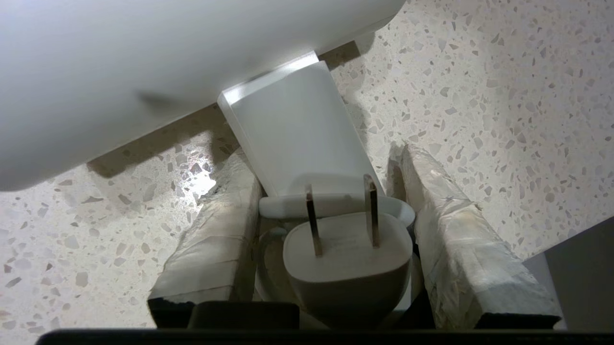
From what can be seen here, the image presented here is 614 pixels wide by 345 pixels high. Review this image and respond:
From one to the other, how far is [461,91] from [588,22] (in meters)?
0.10

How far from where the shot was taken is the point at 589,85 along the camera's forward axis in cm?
18.7

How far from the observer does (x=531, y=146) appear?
0.601ft

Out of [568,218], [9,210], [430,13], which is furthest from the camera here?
[568,218]

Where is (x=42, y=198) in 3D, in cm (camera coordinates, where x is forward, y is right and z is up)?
(13.2, -11.5, -1.1)

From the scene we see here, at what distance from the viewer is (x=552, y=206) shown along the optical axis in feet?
0.62

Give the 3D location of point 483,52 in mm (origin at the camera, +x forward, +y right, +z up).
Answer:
(170, 98, 67)

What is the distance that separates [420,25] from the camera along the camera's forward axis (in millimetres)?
161

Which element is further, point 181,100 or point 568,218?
point 568,218

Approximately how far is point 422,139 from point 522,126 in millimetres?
66

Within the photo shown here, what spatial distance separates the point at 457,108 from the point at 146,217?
171mm

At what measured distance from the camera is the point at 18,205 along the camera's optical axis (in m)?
0.13

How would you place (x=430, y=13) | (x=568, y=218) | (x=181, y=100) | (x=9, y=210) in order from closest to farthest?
(x=181, y=100) → (x=9, y=210) → (x=430, y=13) → (x=568, y=218)

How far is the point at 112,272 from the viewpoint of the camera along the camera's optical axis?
14.0cm

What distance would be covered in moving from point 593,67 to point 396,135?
0.14 meters

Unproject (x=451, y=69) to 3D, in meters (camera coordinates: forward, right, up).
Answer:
(0.168, 0.078, 0.057)

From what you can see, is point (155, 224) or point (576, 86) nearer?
point (155, 224)

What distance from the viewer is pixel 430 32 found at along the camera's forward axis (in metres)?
0.16

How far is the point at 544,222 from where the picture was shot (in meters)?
0.19

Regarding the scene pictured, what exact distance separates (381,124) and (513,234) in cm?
10.8

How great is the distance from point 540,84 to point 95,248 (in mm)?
253

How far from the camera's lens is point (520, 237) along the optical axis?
186 millimetres

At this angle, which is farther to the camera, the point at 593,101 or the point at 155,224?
the point at 593,101
